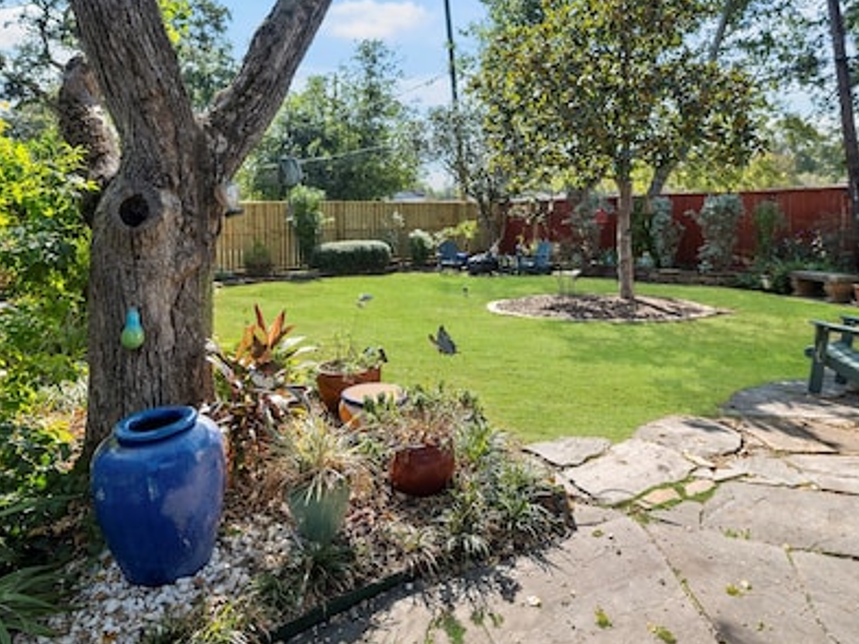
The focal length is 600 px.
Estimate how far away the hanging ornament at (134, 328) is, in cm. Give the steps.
Edge pixels: (133, 306), (133, 350)
Real size ≈ 19.5 cm
Size in pixels = 350 − 306 = 44 px
Distance = focal length × real size ÷ size in pixels = 600 × 19.5 ÷ 44 = 265.9 cm
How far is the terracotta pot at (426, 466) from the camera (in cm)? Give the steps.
Edge pixels: (389, 470), (455, 470)
Real size ≈ 32.4 cm
Size in pixels = 455 − 389 = 66 px
Distance = focal length × real size ÷ size in pixels = 600 × 32.4 ÷ 66 = 294.5 cm
